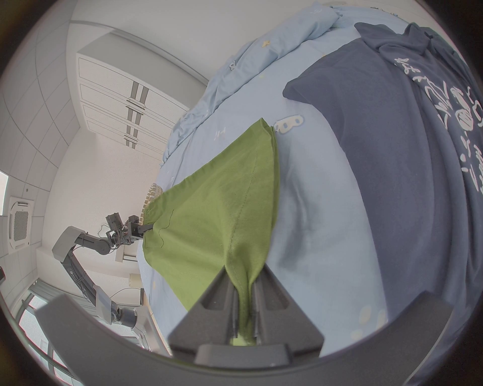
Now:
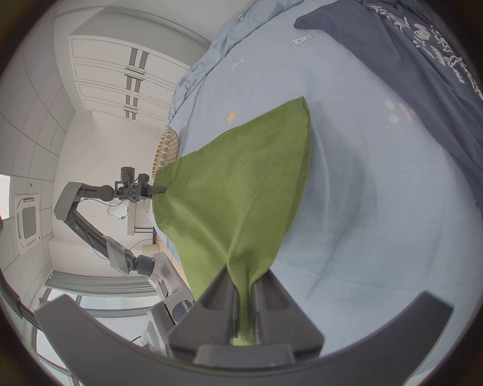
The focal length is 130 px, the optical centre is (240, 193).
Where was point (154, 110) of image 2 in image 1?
[152, 143]
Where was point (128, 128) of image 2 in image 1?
[127, 156]
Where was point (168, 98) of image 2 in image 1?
[166, 134]
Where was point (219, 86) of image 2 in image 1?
[201, 155]
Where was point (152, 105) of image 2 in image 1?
[151, 139]
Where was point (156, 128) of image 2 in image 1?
[154, 159]
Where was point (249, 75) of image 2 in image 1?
hidden
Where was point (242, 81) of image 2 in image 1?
hidden
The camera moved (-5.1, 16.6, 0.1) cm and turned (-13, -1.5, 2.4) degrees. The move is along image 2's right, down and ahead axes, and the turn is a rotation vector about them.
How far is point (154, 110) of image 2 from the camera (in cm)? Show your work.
Match in image 1: (152, 143)
Lens distortion: too large to triangulate
Estimated depth ≈ 154.5 cm
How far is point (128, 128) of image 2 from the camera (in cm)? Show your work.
Match in image 1: (127, 156)
Lens distortion: too large to triangulate
Estimated depth ≈ 180.5 cm
